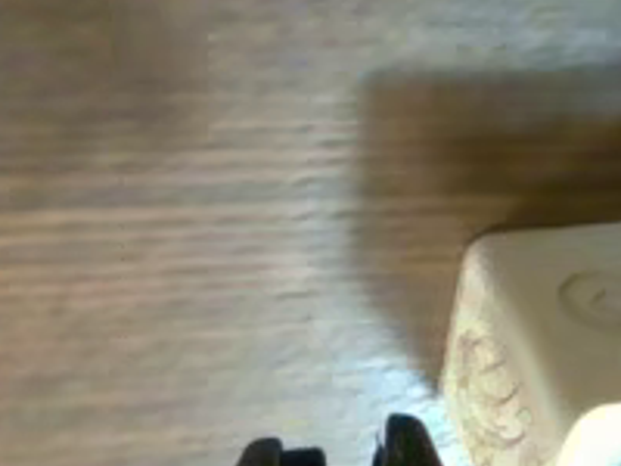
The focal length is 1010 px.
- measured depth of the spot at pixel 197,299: 0.12 m
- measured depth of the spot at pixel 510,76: 0.11 m
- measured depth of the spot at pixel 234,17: 0.10 m
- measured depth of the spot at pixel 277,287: 0.12 m
